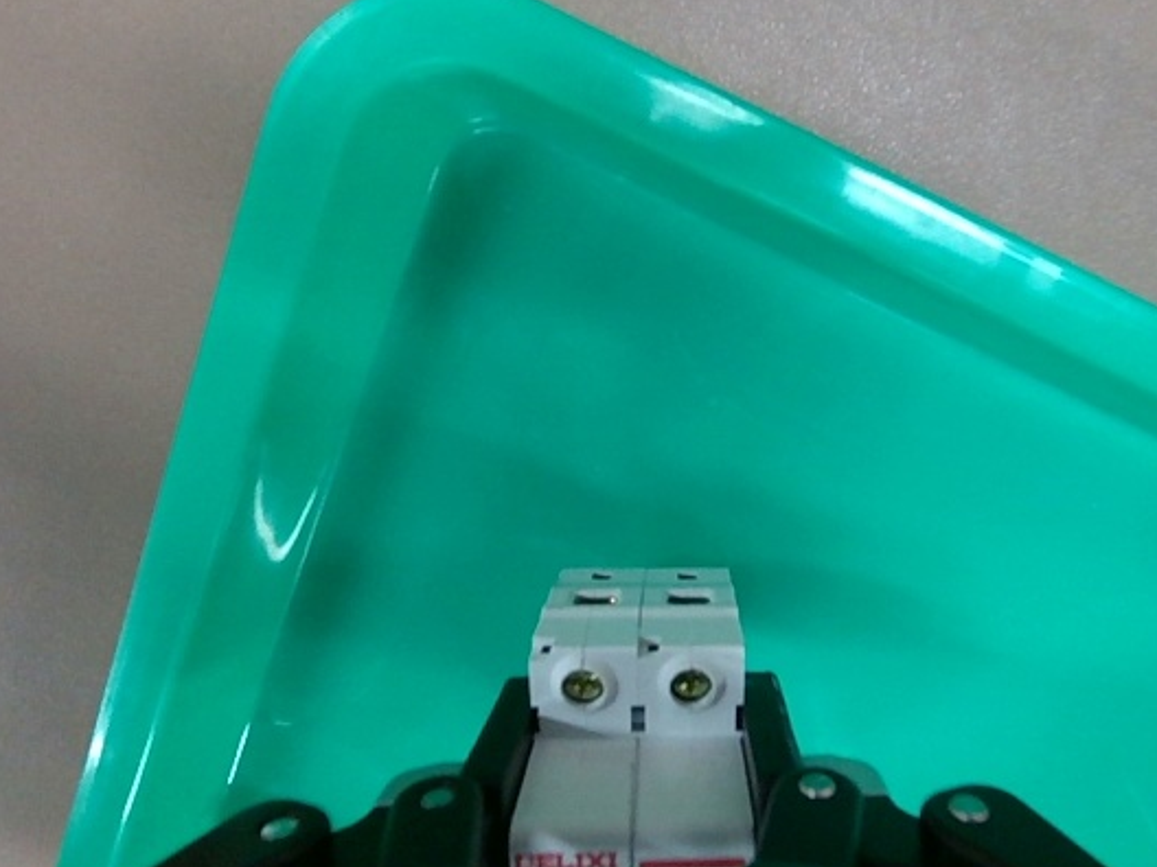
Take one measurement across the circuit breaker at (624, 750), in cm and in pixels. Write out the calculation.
Real span ≈ 3.5 cm
Endpoints: (529, 750), (750, 750)
Span in the image = 750 − 529 = 221 px
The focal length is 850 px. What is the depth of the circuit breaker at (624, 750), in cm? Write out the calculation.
Distance from the camera = focal length × real span / span in the image = 850 × 3.5 / 221 = 13.5 cm
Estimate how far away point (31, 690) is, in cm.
22.4
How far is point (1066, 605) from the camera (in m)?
0.202
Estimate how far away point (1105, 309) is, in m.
0.153
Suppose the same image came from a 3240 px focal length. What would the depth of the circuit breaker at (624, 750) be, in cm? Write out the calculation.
Distance from the camera = focal length × real span / span in the image = 3240 × 3.5 / 221 = 51.3 cm
